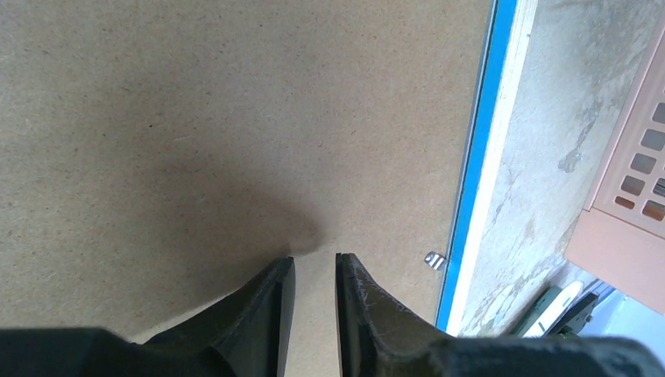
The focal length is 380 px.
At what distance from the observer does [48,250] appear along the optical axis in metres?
0.101

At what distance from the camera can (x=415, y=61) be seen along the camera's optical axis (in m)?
0.147

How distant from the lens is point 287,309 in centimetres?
13.9

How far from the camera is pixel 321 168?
14.0 cm

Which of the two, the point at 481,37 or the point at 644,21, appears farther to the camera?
the point at 644,21

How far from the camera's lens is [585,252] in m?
0.356

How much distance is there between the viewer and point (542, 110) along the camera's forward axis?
0.749ft

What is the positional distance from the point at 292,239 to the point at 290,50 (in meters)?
0.069

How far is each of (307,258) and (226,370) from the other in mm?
94

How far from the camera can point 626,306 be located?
26.56 inches

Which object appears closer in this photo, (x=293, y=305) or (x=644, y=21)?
(x=293, y=305)

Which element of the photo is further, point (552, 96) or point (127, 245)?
point (552, 96)

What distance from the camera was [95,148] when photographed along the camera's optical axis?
97 mm

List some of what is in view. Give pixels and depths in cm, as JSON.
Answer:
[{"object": "board", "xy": [175, 116], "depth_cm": 10.6}]

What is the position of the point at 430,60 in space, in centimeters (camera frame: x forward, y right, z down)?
(15.0, 3.9, -5.1)

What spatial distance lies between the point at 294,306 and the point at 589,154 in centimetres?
27.3

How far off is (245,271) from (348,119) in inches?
2.69

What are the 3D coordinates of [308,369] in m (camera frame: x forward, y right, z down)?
(0.192, -0.012, 0.094)
